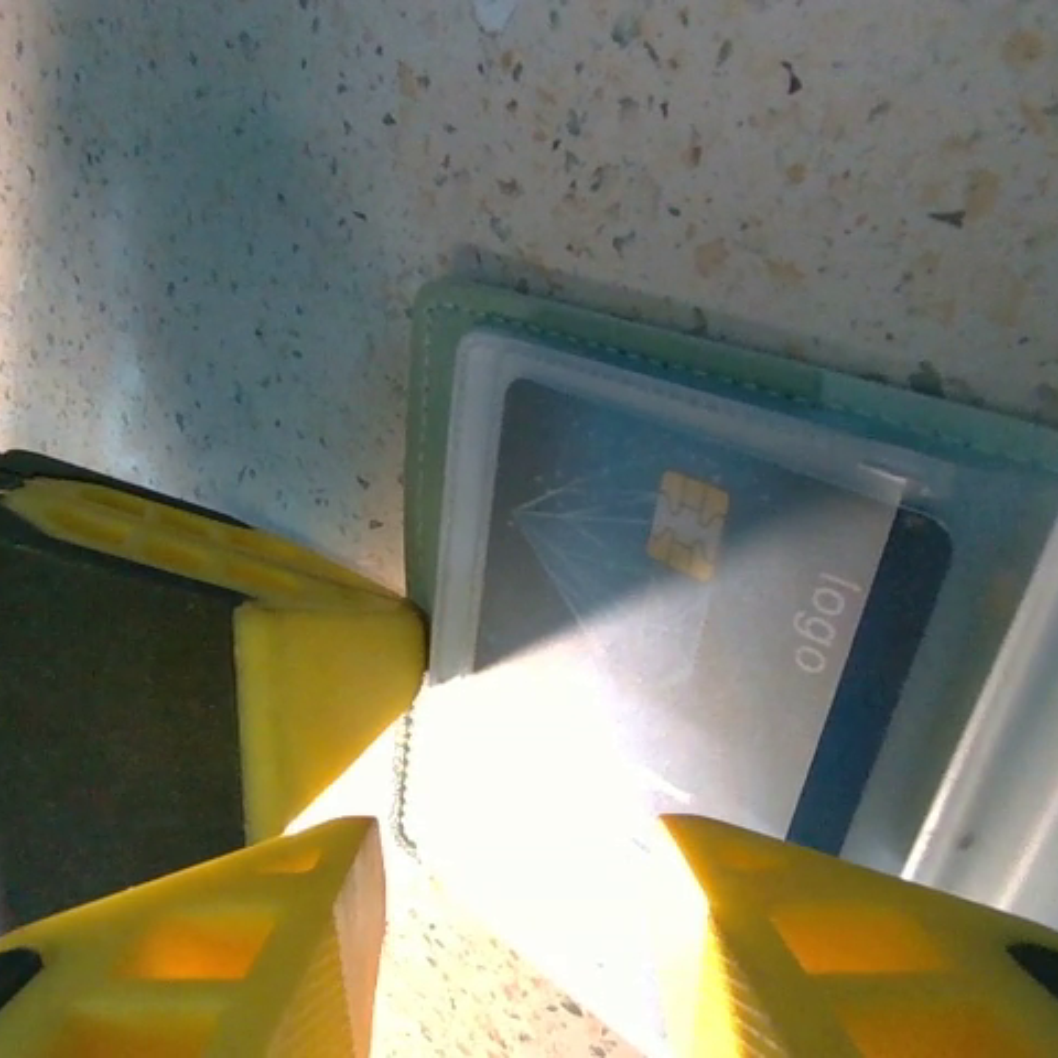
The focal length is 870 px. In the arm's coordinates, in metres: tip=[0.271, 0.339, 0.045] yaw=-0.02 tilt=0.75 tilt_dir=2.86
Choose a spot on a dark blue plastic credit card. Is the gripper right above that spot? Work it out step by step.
Dark blue plastic credit card: pixel (677, 585)
Spot straight below the gripper: (640, 769)
Offset right in the image ≈ 0.005 m
Offset up in the image ≈ 0.026 m
Image right, in the arm's axes = (cos(yaw), sin(yaw)) = (cos(-0.02), sin(-0.02)) = (1.000, -0.020)
Image up, in the arm's axes = (-sin(yaw), cos(yaw)) = (0.020, 1.000)
Move = offset right * image right + offset up * image up = 0.005 * (1.000, -0.020) + 0.026 * (0.020, 1.000) = (0.006, 0.026) m
Goal = tip + move = (0.271, 0.339) + (0.006, 0.026) = (0.277, 0.365) m
Length of the move = sqrt(0.006^2 + 0.026^2) = 0.027 m
Lined up (within 0.02 m)? 0.027 >= 0.02, so no
